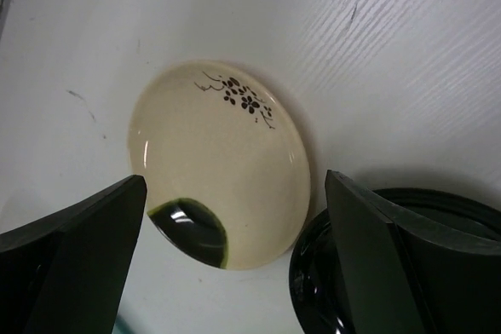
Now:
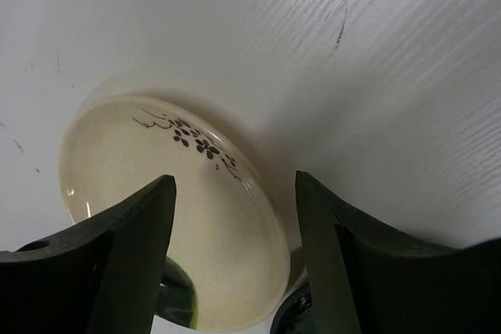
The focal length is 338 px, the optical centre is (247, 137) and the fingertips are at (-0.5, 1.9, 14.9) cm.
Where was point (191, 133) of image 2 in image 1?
[238, 91]
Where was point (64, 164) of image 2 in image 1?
[133, 123]
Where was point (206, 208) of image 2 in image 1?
[244, 157]
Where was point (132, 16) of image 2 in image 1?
[202, 6]
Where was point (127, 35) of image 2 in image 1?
[196, 20]
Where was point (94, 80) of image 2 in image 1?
[166, 56]
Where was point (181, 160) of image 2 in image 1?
[227, 117]
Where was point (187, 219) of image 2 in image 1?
[227, 168]
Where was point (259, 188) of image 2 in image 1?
[288, 134]
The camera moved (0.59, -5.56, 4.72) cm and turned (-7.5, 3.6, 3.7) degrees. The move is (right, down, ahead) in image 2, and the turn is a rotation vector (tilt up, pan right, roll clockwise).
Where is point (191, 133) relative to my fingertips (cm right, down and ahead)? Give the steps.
Same point in image 1: (238, 91)
Lens distortion: small
Corrected for the turn = (238, 91) rotated by (7.5, -3.6, -3.7) degrees = (212, 46)
Disparity in y = 46 − 133 = -87 px
Pixels from centre = 46 − 137 = -91 px
Depth = (focal length × move down − pixels from centre × move ahead) / disparity = (338 × (-5.56) − (-91) × 4.72) / (-87) = (-1879.28 − (-429.52)) / (-87) = -1449.76 / (-87) = 16.7 cm
Right of the camera = (x − centre x) × depth / focal length = (191 − 247) × 16.7 / 338 = -2.8 cm
Down from the camera = (y − centre y) × depth / focal length = (133 − 137) × 16.7 / 338 = -0.2 cm
Offset = (right, down, depth) − fingertips = (-2.8, -0.2, 16.7) − (-0.5, 1.9, 14.9) = (-2.3, -2.1, 1.8) cm
Between the fingers? no
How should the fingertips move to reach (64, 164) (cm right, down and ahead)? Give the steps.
Same point in image 1: (133, 123)
Lens distortion: small
Corrected for the turn = (133, 123) rotated by (7.5, -3.6, -3.7) degrees = (105, 86)
Disparity in y = 86 − 164 = -78 px
Pixels from centre = 86 − 137 = -51 px
Depth = (focal length × move down − pixels from centre × move ahead) / disparity = (338 × (-5.56) − (-51) × 4.72) / (-78) = (-1879.28 − (-240.72)) / (-78) = -1638.56 / (-78) = 21.0 cm
Right of the camera = (x − centre x) × depth / focal length = (64 − 247) × 21.0 / 338 = -11.4 cm
Down from the camera = (y − centre y) × depth / focal length = (164 − 137) × 21.0 / 338 = 1.7 cm
Offset = (right, down, depth) − fingertips = (-11.4, 1.7, 21.0) − (-0.5, 1.9, 14.9) = (-10.9, -0.2, 6.1) cm
Between the fingers? no
